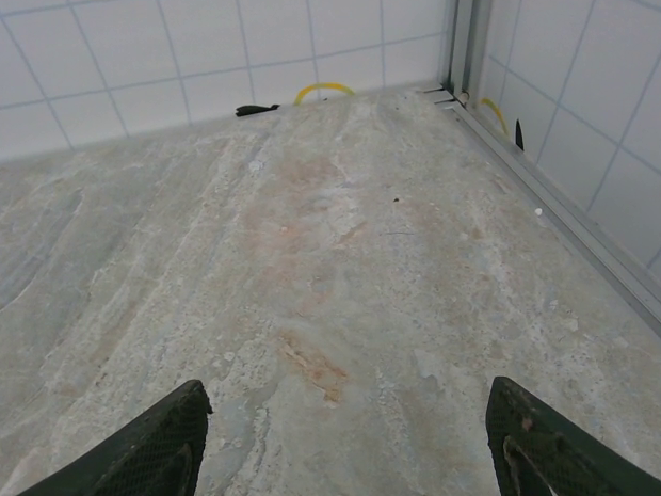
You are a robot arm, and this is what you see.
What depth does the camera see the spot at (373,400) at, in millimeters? 212 millimeters
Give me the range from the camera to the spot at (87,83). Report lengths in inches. 16.7 inches
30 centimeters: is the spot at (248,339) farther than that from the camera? Nope
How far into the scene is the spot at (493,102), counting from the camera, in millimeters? 469 millimeters
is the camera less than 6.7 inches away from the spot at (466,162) Nope
